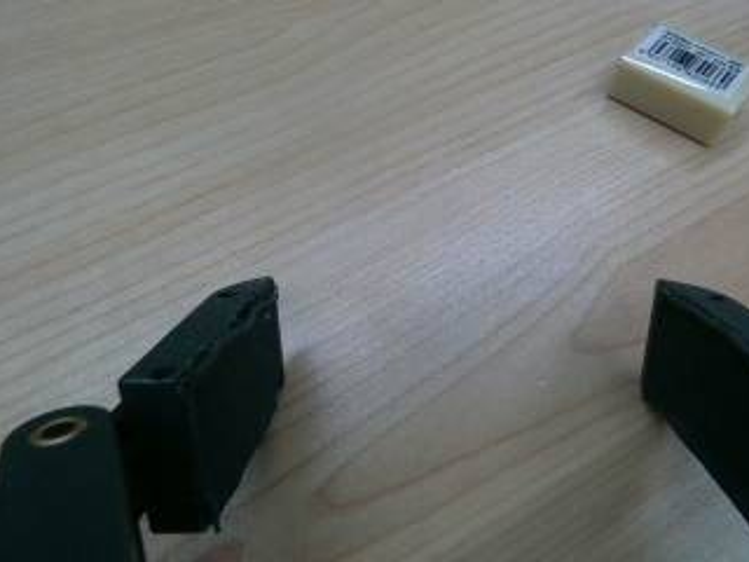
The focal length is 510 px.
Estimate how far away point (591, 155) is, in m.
0.135
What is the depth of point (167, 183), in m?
0.130
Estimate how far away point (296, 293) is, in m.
0.115
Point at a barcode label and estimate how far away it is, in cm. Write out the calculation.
Location: (696, 59)
Edge pixels: (645, 40), (739, 82)
Apparent span = √((739 − 645)² + (82 − 40)²) = 103 px
True span ≈ 2.6 cm
Depth = focal length × true span ÷ apparent span = 510 × 2.6 ÷ 103 = 12.9 cm
